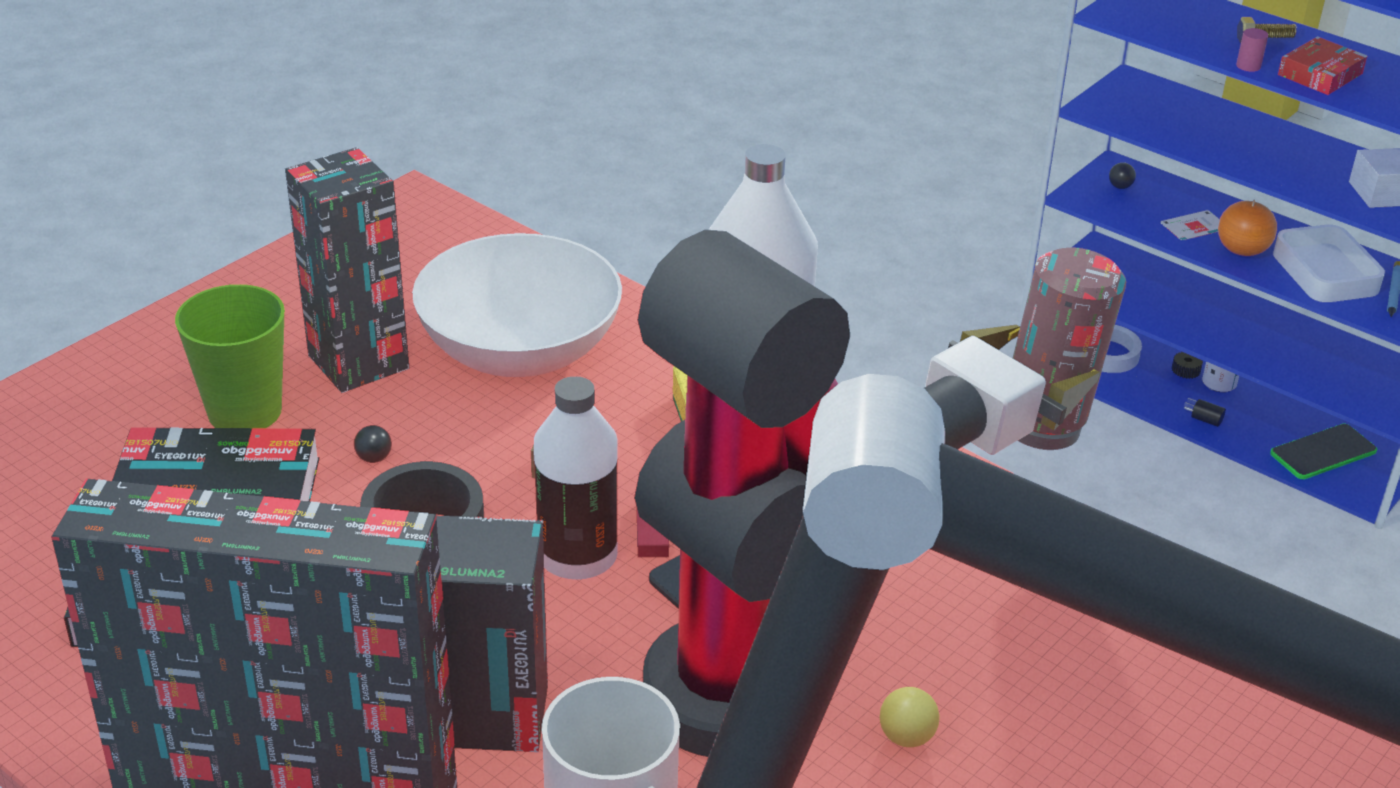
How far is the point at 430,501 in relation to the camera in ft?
5.053

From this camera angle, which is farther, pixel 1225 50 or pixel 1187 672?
pixel 1225 50

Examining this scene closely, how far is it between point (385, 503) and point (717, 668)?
344 millimetres

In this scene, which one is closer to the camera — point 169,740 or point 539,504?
point 169,740

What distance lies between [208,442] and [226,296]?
0.137 m

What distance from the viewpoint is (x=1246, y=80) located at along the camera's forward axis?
251.1cm

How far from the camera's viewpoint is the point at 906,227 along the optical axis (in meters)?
3.315

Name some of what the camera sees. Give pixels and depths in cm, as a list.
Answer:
- bowl (517, 302): 177.4 cm
- bottle (577, 484): 143.2 cm

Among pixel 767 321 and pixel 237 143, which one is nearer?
pixel 767 321

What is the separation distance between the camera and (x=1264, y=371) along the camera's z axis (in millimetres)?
2738

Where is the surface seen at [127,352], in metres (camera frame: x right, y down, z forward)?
(-0.519, -0.038, 1.714)

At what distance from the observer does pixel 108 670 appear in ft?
3.863

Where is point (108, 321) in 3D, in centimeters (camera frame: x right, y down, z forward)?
(-94.7, -11.6, 303.0)

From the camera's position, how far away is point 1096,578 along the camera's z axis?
838mm

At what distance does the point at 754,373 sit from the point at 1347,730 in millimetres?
569

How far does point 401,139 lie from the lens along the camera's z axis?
351.3 centimetres

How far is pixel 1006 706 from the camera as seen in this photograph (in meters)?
1.394

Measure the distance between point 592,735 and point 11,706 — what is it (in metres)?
0.434
